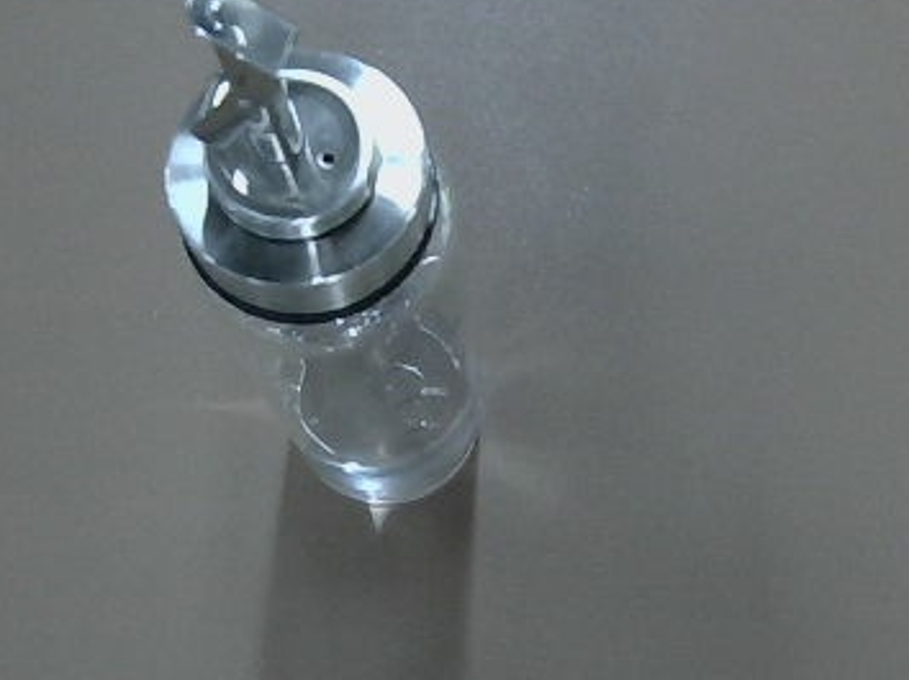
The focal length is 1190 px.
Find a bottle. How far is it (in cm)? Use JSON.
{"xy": [306, 193], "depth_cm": 22.0}
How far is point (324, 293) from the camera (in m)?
0.227
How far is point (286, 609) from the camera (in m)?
0.369
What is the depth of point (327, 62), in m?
0.229
